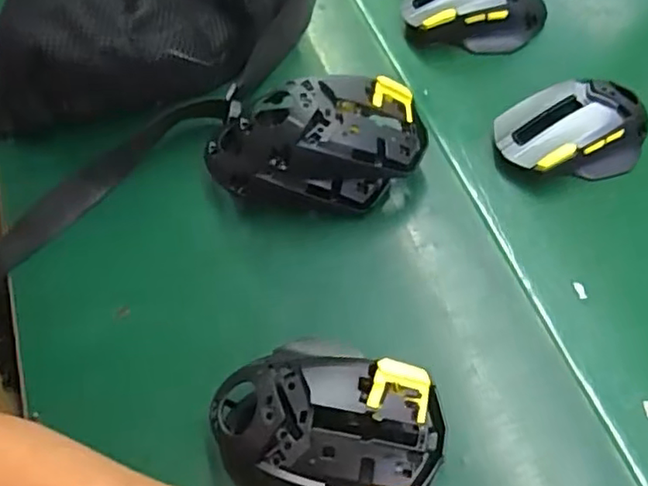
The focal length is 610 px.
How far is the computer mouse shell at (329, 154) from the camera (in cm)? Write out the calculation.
Endpoints: (207, 146), (428, 146)
Real size ≈ 14.4 cm
Size in the image = 428 - 207 = 221 px
Distance = focal length × real size / size in the image = 610 × 14.4 / 221 = 39.7 cm
